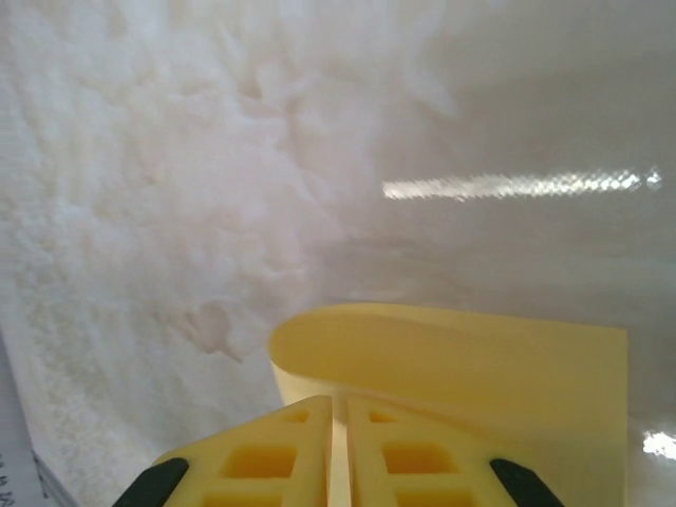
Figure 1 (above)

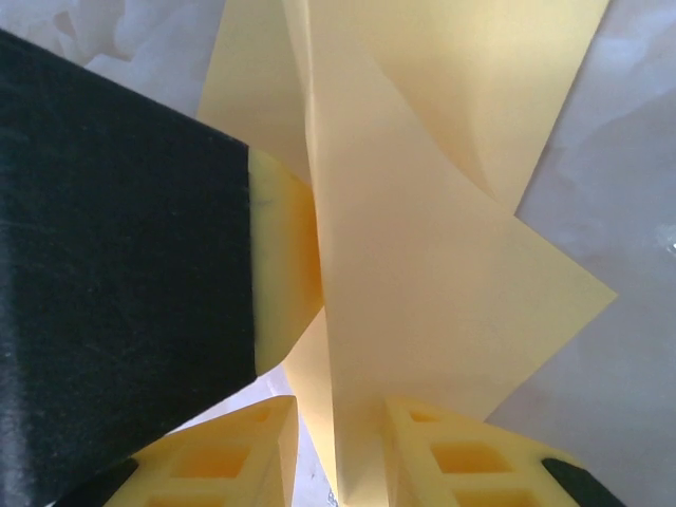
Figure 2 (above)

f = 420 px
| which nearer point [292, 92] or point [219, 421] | point [219, 421] |
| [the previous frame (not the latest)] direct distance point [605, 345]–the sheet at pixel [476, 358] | 26 mm |
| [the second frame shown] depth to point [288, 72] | 110 mm |
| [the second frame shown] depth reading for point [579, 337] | 85 mm |
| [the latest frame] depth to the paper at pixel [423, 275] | 95 mm |
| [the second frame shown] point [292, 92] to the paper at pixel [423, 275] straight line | 59 mm |
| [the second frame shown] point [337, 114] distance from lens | 99 mm |
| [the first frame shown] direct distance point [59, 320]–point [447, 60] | 376 mm |
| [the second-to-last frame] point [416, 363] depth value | 101 mm |
